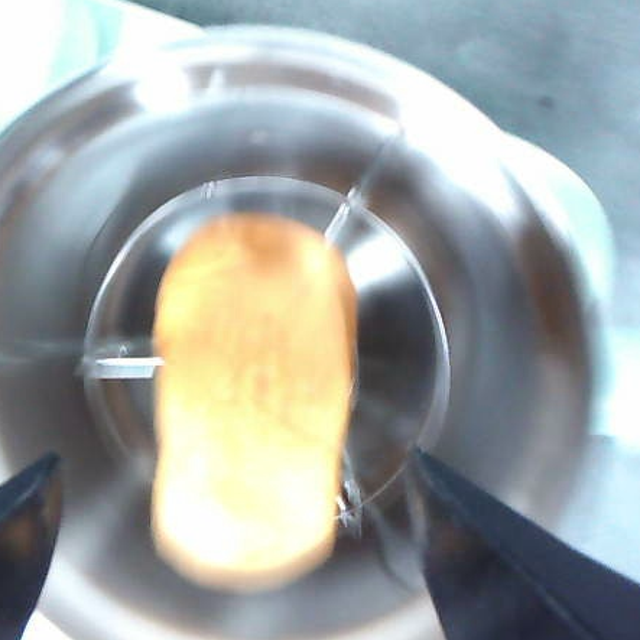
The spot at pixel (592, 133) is 0.000 metres above the counter.
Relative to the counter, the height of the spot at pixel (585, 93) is 0.000 metres.
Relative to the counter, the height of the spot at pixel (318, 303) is 0.127 metres.
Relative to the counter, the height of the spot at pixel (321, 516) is 0.130 metres.
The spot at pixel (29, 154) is 0.135 metres above the counter.
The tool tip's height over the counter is 0.165 metres.
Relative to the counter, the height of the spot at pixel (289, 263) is 0.125 metres.
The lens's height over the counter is 0.281 metres.
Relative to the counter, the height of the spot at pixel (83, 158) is 0.125 metres.
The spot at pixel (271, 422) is 0.134 metres above the counter.
